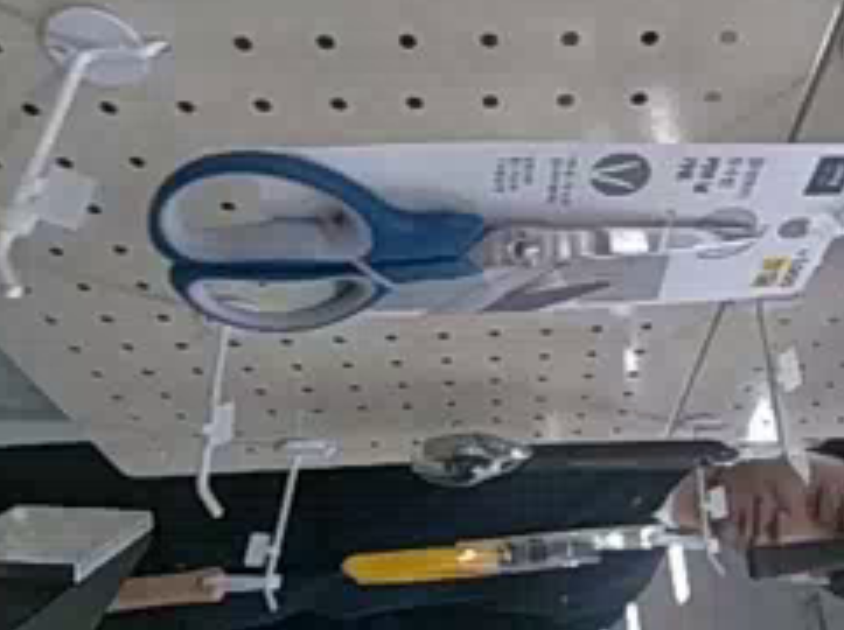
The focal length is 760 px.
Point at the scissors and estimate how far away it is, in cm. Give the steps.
Location: (285, 274)
Edge pixels: (155, 241), (751, 241)
Span in pixels = 751 − 155 = 596 px
True span ≈ 17.2 cm
Depth = focal length × true span ÷ span in pixels = 760 × 17.2 ÷ 596 = 21.9 cm
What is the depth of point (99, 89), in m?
0.28
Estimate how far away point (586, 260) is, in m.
0.24
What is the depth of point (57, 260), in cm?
35.7
